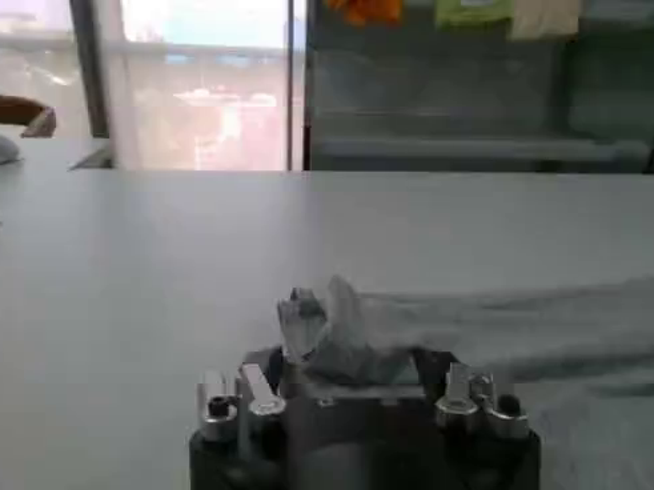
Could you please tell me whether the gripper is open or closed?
The gripper appears to be open, with its two sides spread apart.

The spot at [646, 370] — depth? Report lengths in millimeters. Digits only.
245

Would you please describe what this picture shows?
A black gripper with metal fittings is at a pale table where a crumpled grey cloth lies, with a bright window and some colourful fabric items in the background.

is the spot at [504, 368] further away than 100 millimetres from cam
Yes or no?
yes

is the spot at [578, 180] behind the shirt at pixel [342, 346] depth-wise
Yes or no?
yes

